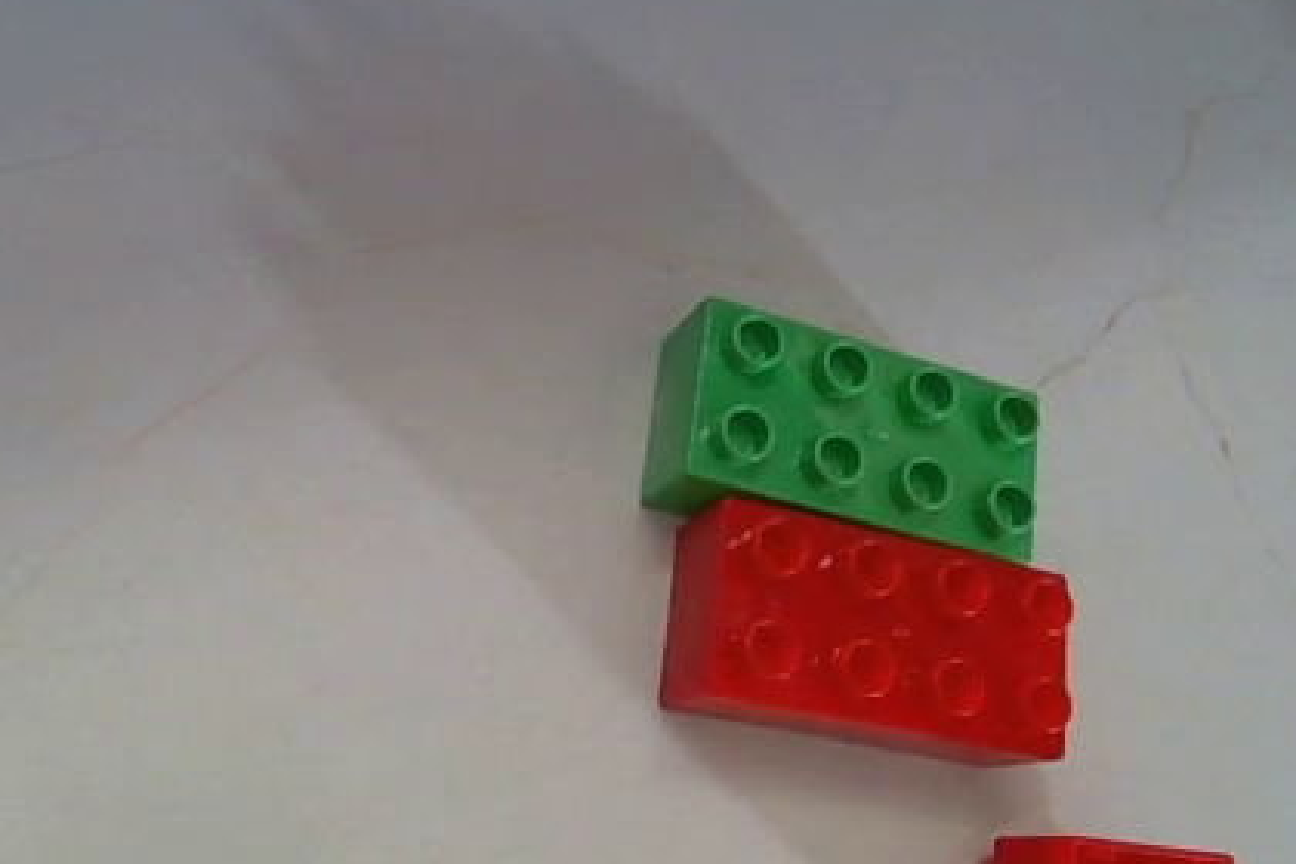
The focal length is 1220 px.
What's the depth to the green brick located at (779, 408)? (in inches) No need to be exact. 8 inches
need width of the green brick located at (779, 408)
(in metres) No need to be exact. 0.03 metres
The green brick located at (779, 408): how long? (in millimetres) 65 millimetres
